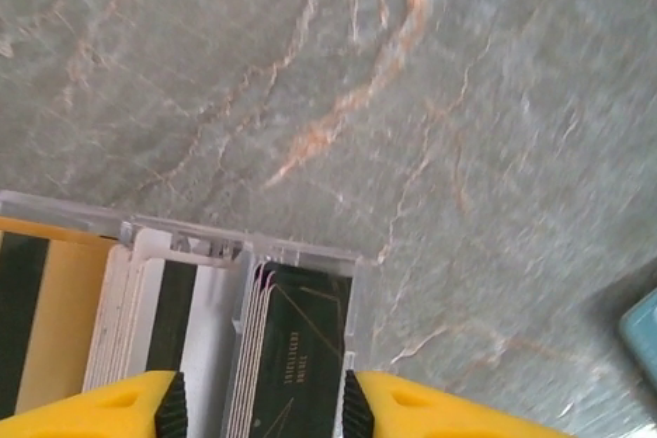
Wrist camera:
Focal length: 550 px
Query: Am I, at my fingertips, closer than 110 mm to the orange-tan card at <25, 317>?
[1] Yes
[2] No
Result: 1
